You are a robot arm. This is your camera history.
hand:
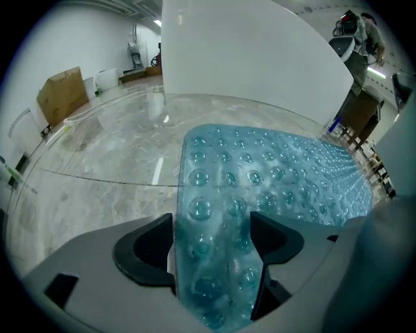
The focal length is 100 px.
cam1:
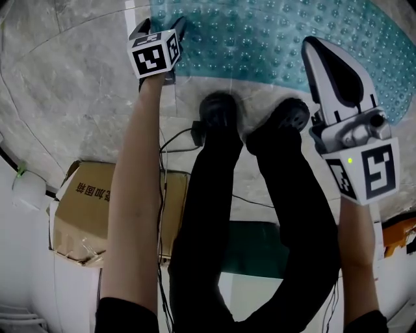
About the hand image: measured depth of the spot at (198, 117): 0.256 meters
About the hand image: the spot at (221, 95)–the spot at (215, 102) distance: 0.159 meters
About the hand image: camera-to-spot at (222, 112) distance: 0.297 meters
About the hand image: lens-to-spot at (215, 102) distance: 0.354 meters
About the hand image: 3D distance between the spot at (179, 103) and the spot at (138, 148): 0.255 meters
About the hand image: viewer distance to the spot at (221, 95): 0.451 meters
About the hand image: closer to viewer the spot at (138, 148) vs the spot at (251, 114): the spot at (138, 148)
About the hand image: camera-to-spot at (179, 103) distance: 0.323 meters
